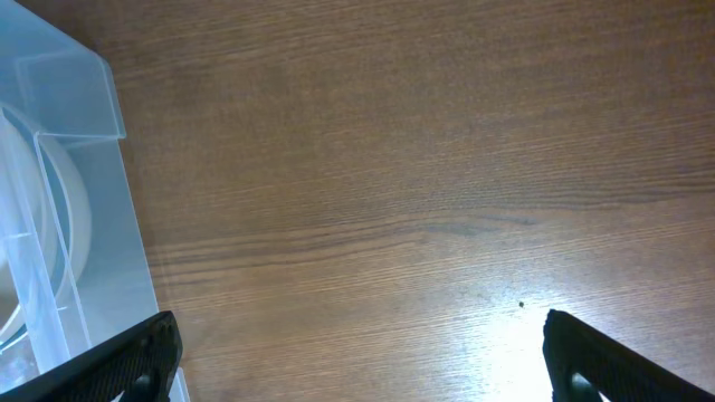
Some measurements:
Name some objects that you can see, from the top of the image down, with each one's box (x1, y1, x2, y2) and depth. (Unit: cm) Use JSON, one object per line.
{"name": "clear plastic container", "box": [0, 0, 158, 393], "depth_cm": 26.4}
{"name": "white round plate", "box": [0, 119, 92, 345], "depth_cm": 25.9}

